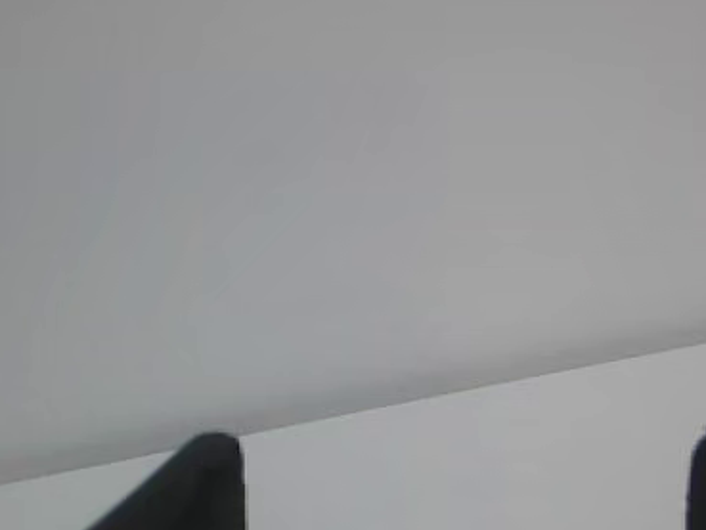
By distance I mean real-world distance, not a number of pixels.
Determine the distance from pixel x=599, y=54 to pixel x=576, y=393.
205 mm.
Determine the distance from pixel x=557, y=498 to pixel x=356, y=79.
247 mm.
Determine the distance from pixel x=39, y=431 to pixel x=364, y=249.
236 mm.
Tell me how far into the scene pixel x=39, y=431 sits, measured from the camera.
611 mm.
What depth does the camera see pixel x=599, y=54 at?
499 mm.
depth from camera for pixel x=364, y=249
555 mm.
i need the depth for pixel x=414, y=150
523 mm.
